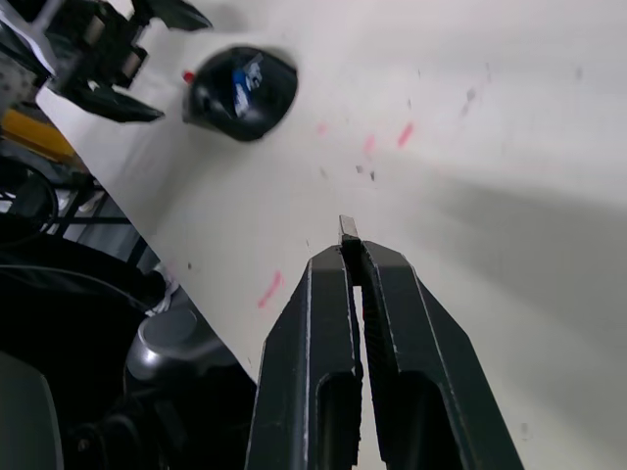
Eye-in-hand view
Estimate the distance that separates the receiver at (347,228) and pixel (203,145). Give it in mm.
201
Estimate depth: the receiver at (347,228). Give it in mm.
106
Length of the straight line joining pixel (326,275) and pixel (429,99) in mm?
128
